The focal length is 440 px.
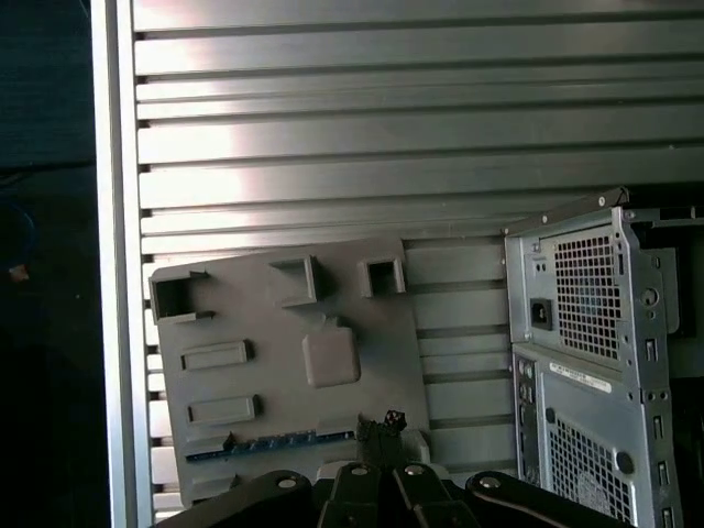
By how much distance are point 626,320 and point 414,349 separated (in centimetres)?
18.3

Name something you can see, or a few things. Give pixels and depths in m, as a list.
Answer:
- grey fixture tray (274,385): 0.370 m

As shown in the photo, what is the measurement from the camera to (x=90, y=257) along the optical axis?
120.4 cm

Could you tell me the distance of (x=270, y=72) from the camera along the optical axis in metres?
0.39

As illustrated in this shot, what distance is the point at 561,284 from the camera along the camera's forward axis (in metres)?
0.31

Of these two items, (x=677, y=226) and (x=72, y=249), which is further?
(x=72, y=249)

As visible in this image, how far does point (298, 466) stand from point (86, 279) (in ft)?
3.58

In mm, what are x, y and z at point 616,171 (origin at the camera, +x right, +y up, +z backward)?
(240, 89, -389)

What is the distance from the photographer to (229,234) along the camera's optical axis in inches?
15.01

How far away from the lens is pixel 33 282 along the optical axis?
1.20 m

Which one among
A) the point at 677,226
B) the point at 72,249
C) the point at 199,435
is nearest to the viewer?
the point at 677,226

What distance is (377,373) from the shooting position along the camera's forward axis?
0.37 meters

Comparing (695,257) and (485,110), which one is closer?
(695,257)

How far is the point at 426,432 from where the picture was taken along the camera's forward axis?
0.37 metres

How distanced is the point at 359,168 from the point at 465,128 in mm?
102

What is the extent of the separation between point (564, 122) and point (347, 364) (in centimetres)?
30.9

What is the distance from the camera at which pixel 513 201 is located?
38.7 cm

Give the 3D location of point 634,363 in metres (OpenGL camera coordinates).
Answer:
(0.141, -0.047, -0.215)
